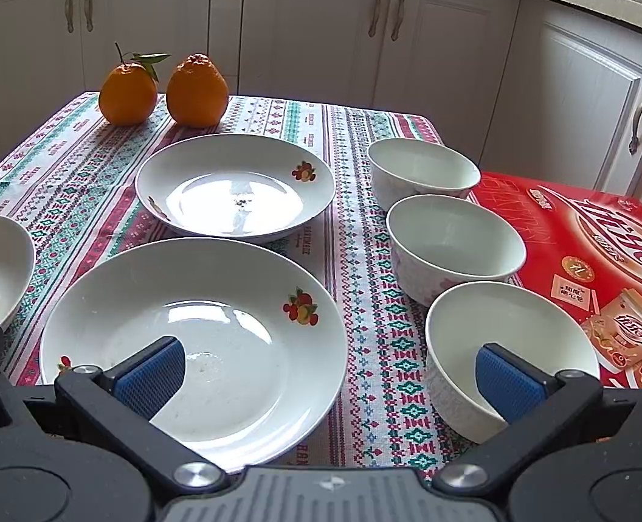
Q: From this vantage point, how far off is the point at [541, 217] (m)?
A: Depth: 0.492 meters.
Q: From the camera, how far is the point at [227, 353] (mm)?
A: Approximately 278 millimeters.
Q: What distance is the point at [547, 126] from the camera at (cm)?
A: 98.0 centimeters from the camera.
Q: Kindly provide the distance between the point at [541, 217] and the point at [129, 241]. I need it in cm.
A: 44.5 centimeters
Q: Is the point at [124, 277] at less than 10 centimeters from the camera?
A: No.
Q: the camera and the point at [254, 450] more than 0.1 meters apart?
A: Yes.
